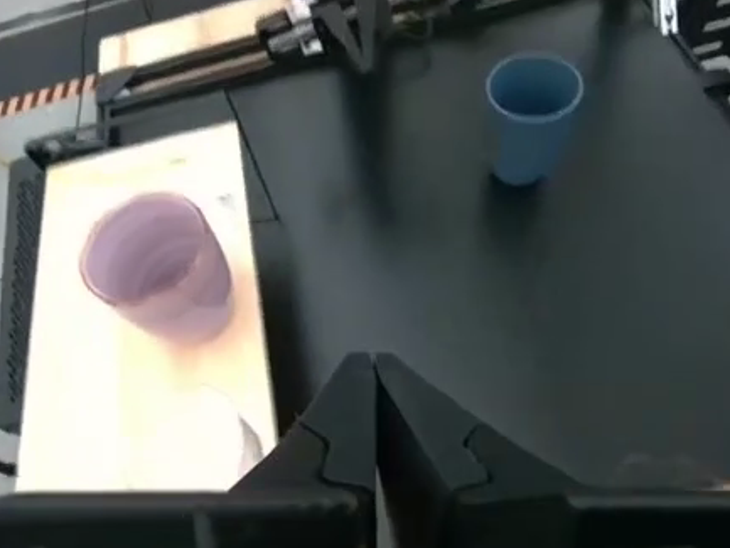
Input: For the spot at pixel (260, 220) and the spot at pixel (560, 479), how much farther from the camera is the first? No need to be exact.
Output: Approximately 59 cm.
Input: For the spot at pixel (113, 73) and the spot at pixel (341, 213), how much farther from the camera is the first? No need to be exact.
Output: Approximately 15 cm.
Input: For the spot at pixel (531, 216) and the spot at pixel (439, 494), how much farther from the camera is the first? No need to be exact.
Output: Approximately 55 cm.
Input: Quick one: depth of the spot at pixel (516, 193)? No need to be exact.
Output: Approximately 63 cm.
